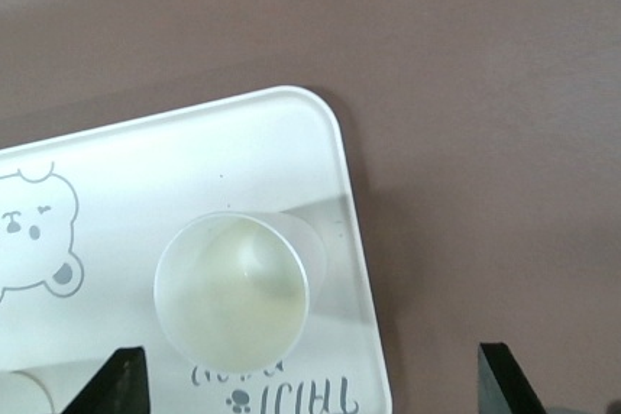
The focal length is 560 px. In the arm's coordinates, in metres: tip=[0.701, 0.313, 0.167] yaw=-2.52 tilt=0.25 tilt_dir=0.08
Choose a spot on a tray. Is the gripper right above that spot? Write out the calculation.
Tray: pixel (83, 206)
Spot straight below the gripper: (389, 252)
Error right in the picture ≈ -0.202 m
Error up in the picture ≈ 0.028 m
Picture right, in the arm's axes = (cos(yaw), sin(yaw)) = (cos(-2.52), sin(-2.52)) = (-0.813, -0.582)
Picture up, in the arm's axes = (-sin(yaw), cos(yaw)) = (0.582, -0.813)
Move = error right · picture right + error up · picture up = -0.202 · (-0.813, -0.582) + 0.028 · (0.582, -0.813) = (0.181, 0.095) m
Target = tip + move = (0.701, 0.313) + (0.181, 0.095) = (0.882, 0.408) m
Length of the move = √(0.181² + 0.095²) = 0.204 m
Lined up (within 0.02 m)? 0.204 ≥ 0.02, so no
